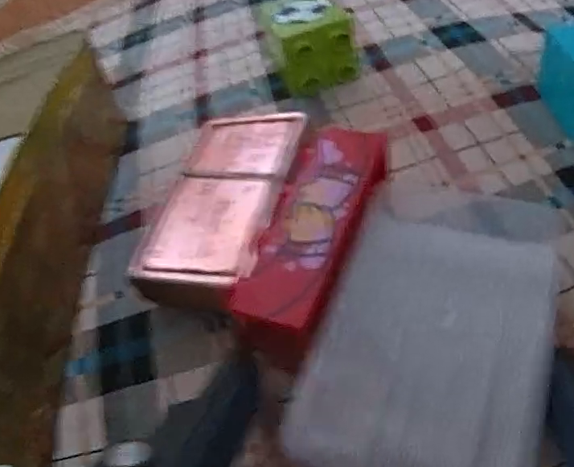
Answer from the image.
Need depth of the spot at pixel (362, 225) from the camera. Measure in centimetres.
~12.4cm

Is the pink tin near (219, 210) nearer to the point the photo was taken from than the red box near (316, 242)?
no

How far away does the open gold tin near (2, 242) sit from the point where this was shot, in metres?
~0.126m

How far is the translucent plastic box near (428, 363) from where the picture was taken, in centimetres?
~9.8cm

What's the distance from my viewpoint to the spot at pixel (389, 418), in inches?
~3.7in

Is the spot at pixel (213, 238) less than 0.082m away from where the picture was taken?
no

